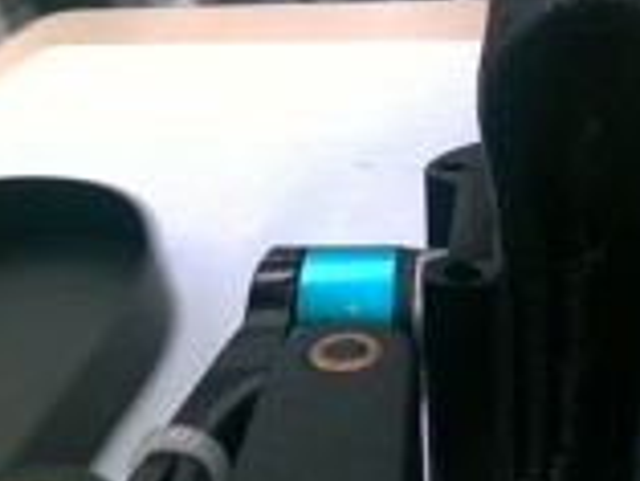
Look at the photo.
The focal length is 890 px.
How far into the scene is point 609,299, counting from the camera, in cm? I'd estimate 7.6 centimetres.
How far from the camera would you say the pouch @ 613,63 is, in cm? Looks like 6.7 centimetres.
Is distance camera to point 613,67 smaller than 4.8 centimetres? nope
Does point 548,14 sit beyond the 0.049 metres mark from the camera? yep
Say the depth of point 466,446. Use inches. It's 3.3 inches away.
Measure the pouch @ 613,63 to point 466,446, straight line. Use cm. They're about 3.9 centimetres apart.
